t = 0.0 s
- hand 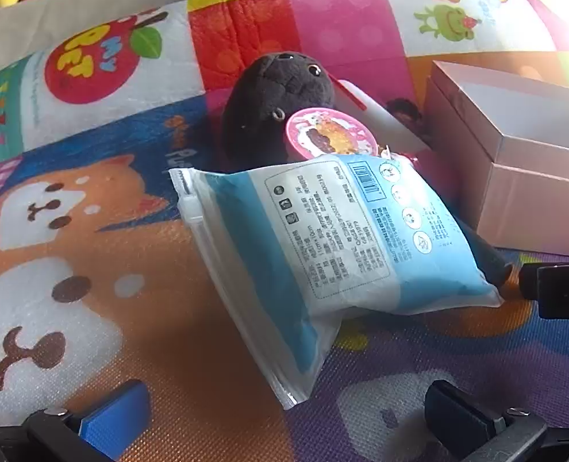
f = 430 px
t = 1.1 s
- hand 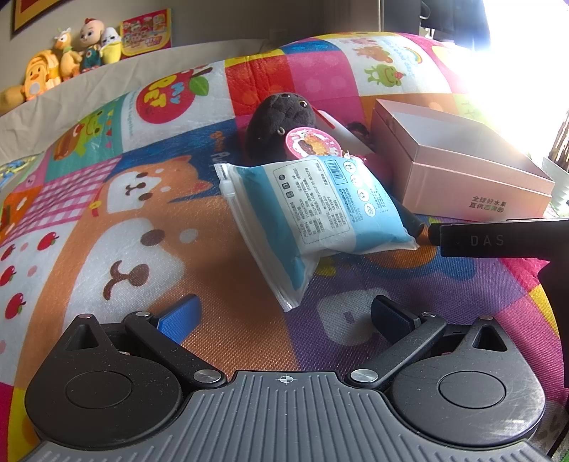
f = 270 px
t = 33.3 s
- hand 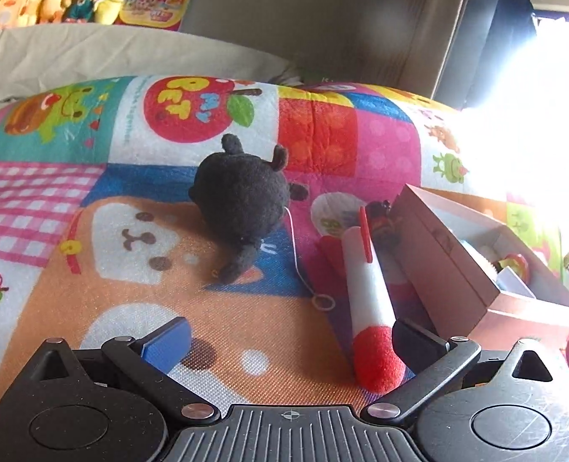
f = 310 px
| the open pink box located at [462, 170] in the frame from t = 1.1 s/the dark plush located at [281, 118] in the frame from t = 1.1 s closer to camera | the open pink box |
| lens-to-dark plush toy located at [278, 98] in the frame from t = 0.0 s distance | 259 millimetres |
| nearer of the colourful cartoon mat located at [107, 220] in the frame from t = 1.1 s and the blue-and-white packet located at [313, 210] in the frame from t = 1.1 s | the blue-and-white packet |
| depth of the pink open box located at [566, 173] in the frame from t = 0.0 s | 198 millimetres |
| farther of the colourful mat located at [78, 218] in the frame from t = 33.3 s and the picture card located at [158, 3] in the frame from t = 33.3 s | the picture card |
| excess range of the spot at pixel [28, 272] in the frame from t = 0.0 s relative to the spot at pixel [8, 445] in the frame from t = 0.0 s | 142 millimetres |
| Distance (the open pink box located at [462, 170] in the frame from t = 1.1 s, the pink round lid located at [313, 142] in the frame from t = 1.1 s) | 144 millimetres |
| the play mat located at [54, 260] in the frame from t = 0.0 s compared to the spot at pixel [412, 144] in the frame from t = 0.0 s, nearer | the play mat located at [54, 260] in the frame from t = 0.0 s |
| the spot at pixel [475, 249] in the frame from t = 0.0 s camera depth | 206 millimetres |
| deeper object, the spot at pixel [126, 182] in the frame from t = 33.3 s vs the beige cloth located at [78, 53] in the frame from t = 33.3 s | the beige cloth located at [78, 53] in the frame from t = 33.3 s |
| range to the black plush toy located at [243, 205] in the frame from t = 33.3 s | 237 millimetres |
